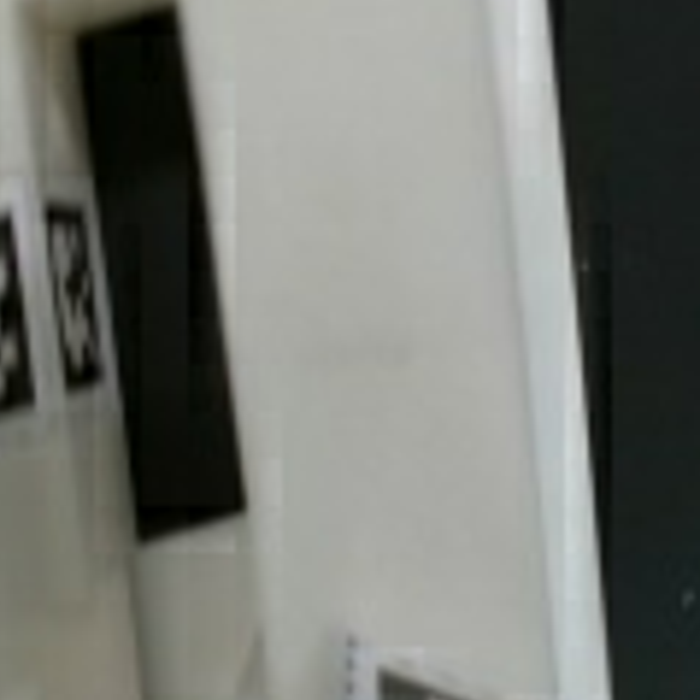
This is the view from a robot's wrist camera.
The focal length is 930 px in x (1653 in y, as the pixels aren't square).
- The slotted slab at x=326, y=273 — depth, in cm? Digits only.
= 9.7
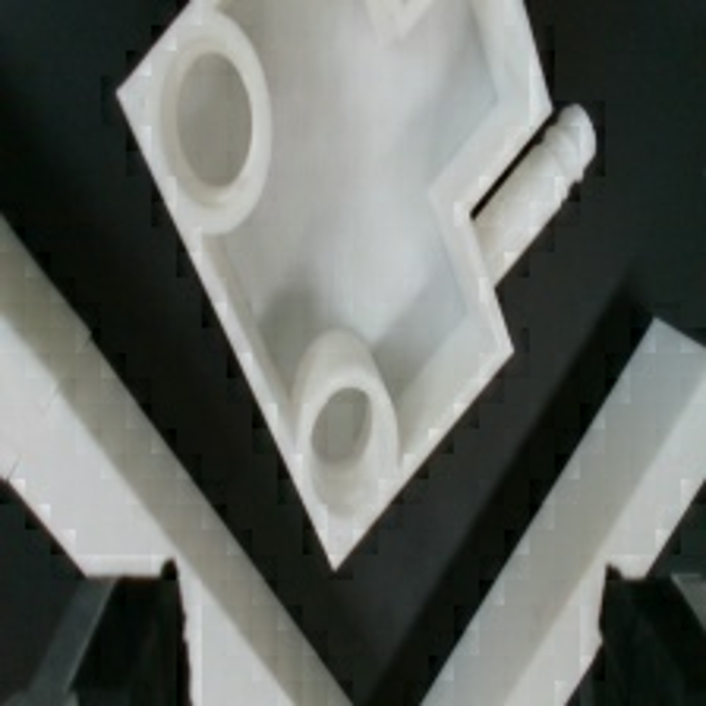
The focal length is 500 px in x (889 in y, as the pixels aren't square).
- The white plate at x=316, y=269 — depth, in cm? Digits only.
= 17.4
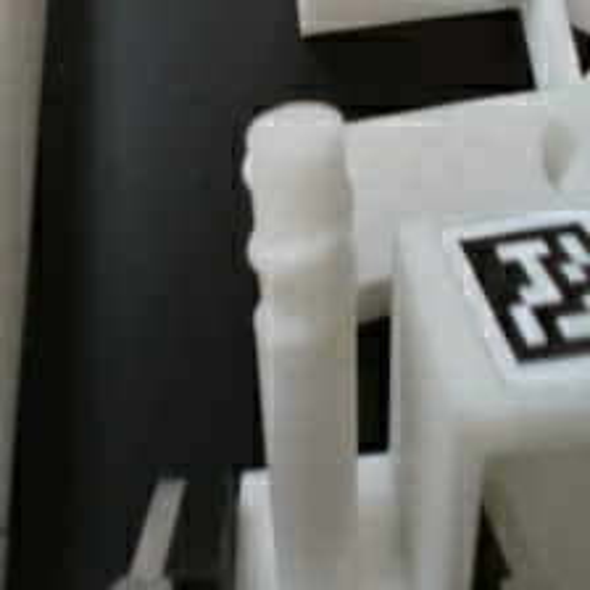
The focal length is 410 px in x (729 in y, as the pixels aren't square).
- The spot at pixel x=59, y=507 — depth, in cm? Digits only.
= 12.5
